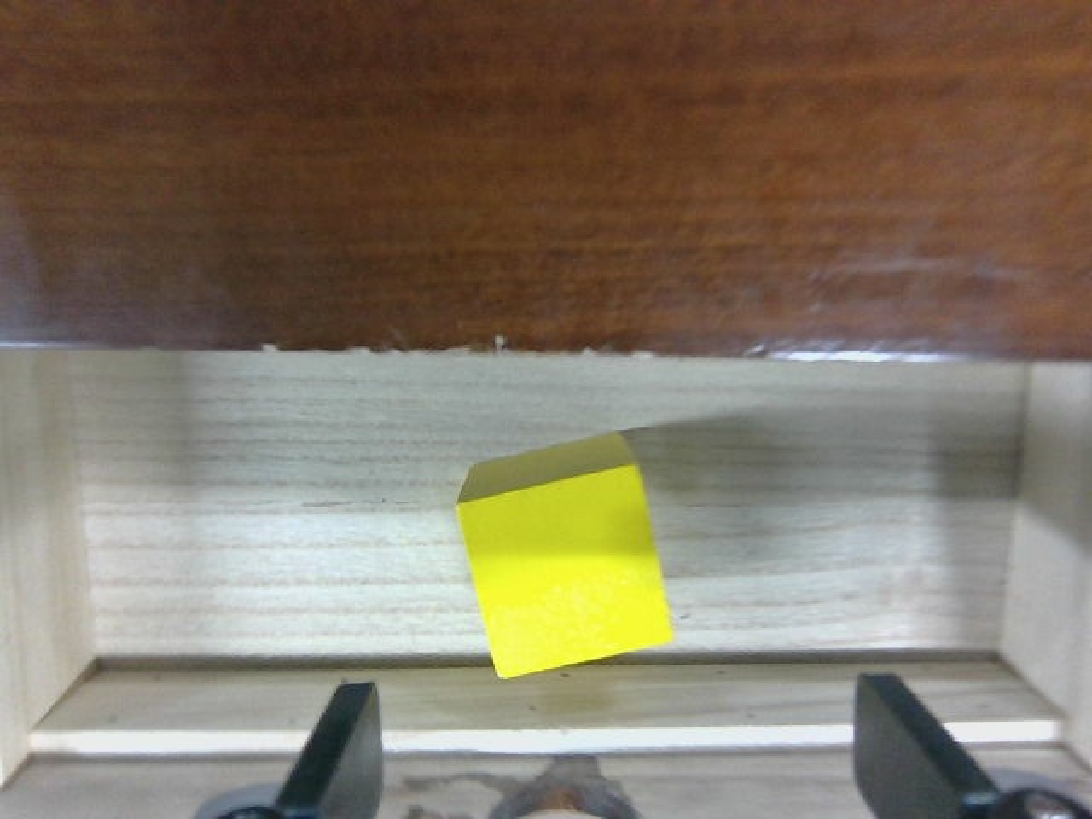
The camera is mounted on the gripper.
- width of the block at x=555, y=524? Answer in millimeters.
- approximately 50 mm
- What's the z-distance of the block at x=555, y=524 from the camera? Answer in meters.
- approximately 0.215 m
